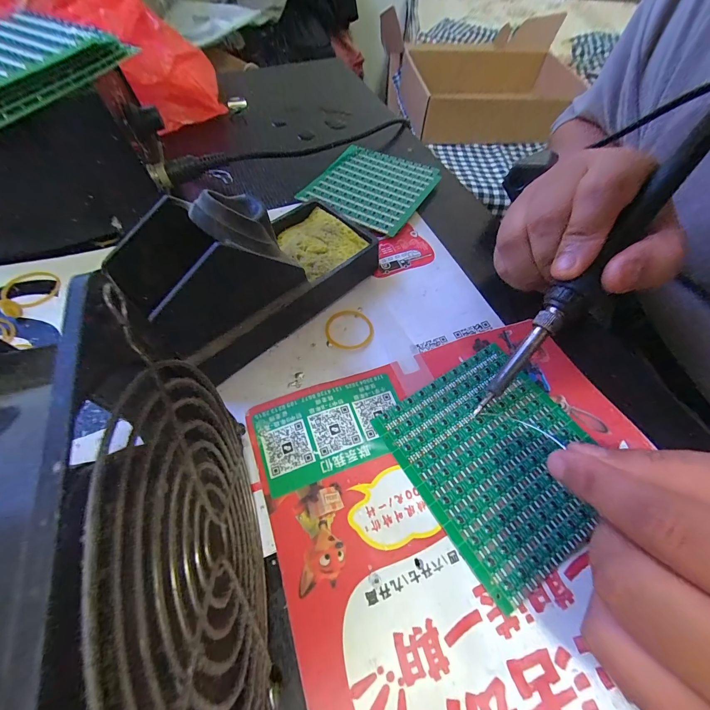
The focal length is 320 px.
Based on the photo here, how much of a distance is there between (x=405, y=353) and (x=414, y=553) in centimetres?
10.8

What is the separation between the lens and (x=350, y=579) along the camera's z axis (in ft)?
0.455

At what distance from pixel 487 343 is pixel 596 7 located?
71.78 inches

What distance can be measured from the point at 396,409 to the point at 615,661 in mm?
118

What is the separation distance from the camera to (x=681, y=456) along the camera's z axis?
0.386ft

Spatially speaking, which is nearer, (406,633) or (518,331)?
(406,633)

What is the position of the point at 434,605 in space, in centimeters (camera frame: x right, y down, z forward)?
(3.4, 10.6, 13.5)

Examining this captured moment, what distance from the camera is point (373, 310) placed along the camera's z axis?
22.2cm

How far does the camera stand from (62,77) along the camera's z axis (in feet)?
0.570

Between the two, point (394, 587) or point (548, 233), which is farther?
point (548, 233)

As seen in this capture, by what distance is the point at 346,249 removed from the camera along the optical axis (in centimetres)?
22.6

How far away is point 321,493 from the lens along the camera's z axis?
0.157 metres

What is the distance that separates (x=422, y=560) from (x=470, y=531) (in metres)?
0.026

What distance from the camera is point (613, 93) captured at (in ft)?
0.886

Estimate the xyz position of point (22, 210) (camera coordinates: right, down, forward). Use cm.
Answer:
(-21.9, -9.5, 21.0)

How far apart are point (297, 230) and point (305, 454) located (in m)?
0.159

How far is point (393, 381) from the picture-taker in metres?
0.191

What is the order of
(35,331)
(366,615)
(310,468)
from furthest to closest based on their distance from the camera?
(35,331) → (310,468) → (366,615)

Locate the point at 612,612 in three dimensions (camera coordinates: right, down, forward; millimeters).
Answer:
(83, 83, 102)

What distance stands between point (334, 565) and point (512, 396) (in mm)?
128

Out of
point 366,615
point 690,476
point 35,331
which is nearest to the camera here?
point 690,476

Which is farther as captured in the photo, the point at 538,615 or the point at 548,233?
the point at 548,233

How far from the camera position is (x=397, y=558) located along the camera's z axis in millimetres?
143
